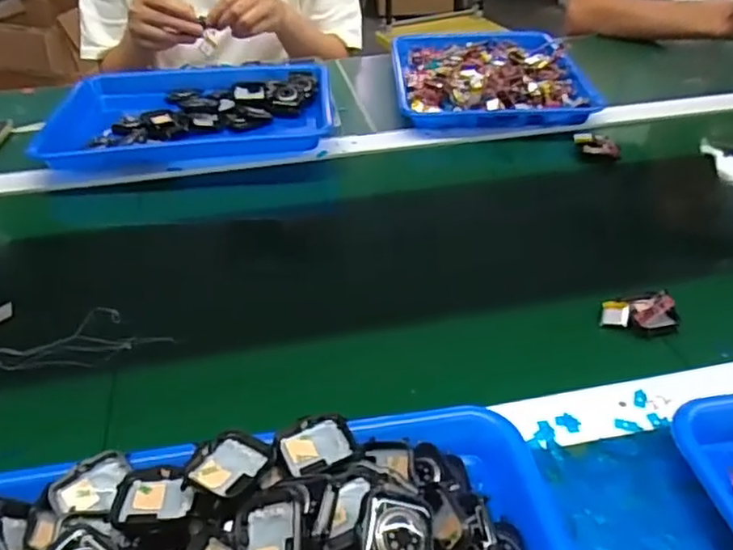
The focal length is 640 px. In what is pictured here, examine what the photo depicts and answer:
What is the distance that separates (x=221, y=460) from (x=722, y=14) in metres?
0.936

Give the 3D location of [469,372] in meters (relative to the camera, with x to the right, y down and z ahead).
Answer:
(0.088, 0.084, 0.550)

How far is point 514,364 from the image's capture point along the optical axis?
21.09 inches

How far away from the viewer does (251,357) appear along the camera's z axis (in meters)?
0.553

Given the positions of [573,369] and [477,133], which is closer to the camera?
[573,369]

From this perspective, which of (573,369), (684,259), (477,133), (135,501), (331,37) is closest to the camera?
(135,501)

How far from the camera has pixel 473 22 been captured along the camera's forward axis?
2446 mm

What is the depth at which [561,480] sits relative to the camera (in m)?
0.387

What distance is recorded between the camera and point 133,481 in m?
0.347

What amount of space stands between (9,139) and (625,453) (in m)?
0.753

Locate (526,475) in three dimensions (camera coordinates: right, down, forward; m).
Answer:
(0.090, 0.113, 0.361)

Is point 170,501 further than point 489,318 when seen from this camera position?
No

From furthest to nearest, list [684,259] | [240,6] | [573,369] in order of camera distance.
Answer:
[684,259] → [240,6] → [573,369]

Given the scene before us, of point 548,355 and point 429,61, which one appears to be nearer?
point 548,355

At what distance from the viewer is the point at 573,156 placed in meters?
0.724

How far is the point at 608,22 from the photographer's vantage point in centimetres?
102.3

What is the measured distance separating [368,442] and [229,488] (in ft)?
0.284

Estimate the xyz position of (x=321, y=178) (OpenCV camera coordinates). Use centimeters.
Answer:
(-5.4, -11.4, 75.5)

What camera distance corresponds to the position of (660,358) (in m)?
0.474

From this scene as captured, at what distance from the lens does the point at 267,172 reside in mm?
753

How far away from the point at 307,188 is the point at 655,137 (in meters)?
0.803

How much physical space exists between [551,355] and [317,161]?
13.99 inches

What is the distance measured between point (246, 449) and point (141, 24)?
67.2 centimetres
